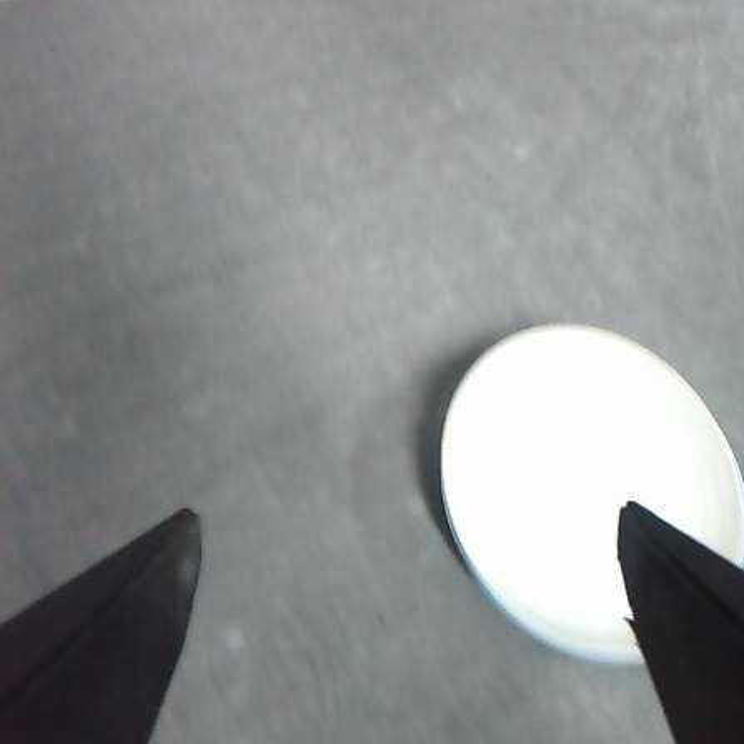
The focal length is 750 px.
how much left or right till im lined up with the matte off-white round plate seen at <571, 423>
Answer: Right 10cm.
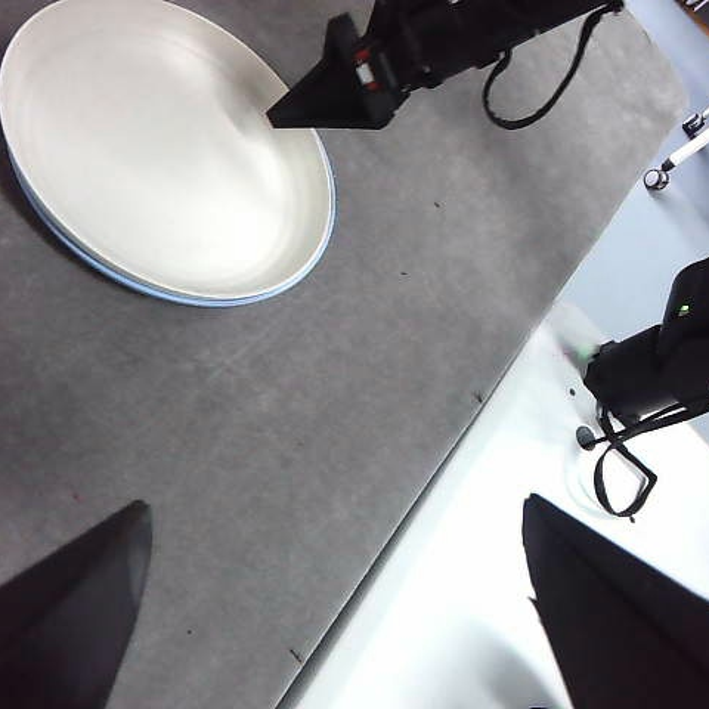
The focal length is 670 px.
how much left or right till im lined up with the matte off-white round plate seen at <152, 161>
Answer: Left 12cm.
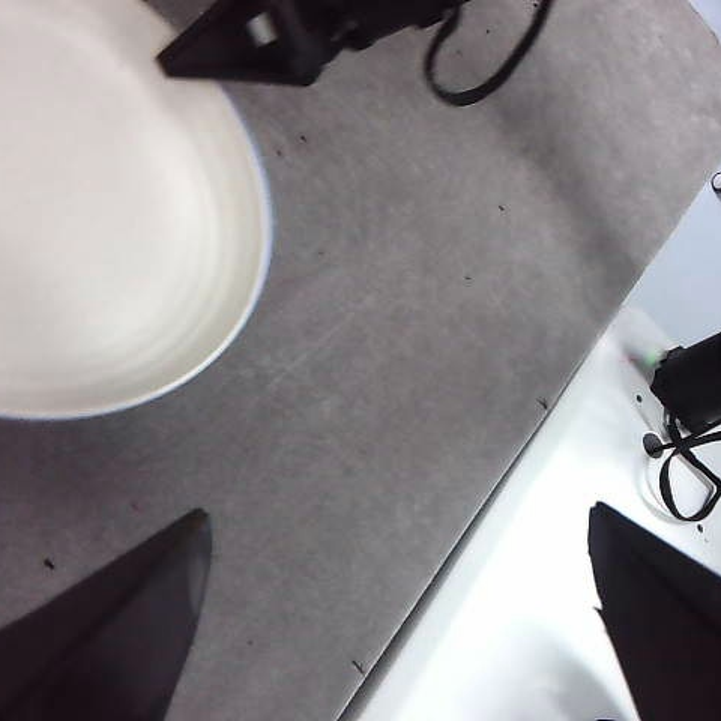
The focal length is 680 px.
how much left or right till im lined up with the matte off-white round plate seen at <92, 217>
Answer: Left 14cm.
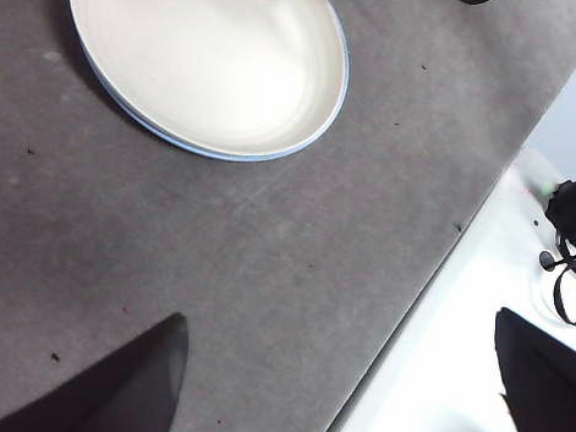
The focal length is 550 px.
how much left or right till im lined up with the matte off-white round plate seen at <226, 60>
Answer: Left 9cm.
